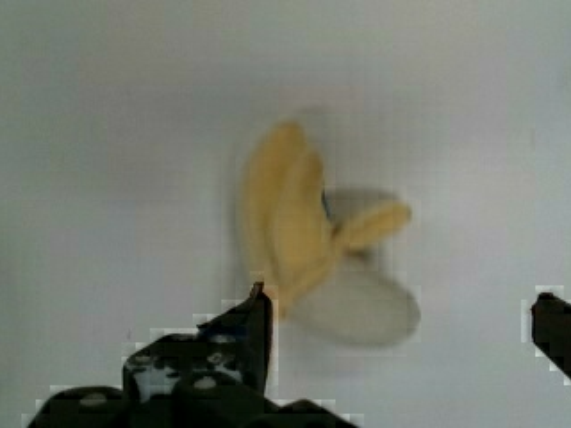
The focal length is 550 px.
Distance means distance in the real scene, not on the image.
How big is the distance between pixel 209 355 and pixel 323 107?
179 mm

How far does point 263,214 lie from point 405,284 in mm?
75

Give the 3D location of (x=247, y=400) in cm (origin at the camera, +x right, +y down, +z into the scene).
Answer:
(-0.7, 3.2, 9.5)

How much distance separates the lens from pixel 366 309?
0.837ft

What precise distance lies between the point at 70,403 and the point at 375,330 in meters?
0.182

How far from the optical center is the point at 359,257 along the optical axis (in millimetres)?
260

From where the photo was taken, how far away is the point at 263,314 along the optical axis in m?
0.135

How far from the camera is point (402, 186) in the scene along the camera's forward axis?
26.5 cm

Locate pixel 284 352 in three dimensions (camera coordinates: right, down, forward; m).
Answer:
(0.000, 0.065, 0.261)

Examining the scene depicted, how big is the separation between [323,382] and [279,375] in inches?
0.83

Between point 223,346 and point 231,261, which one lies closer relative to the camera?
point 223,346

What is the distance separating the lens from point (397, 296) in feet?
0.845

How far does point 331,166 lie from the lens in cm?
26.6

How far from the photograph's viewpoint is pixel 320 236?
24.9cm

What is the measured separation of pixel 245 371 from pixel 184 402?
0.015m

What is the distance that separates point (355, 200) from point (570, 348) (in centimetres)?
13.3

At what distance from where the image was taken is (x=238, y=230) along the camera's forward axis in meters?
0.265

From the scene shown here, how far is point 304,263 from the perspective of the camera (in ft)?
0.810

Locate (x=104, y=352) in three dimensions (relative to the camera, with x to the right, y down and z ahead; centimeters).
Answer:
(-8.5, 6.5, 26.1)

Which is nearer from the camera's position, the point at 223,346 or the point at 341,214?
the point at 223,346
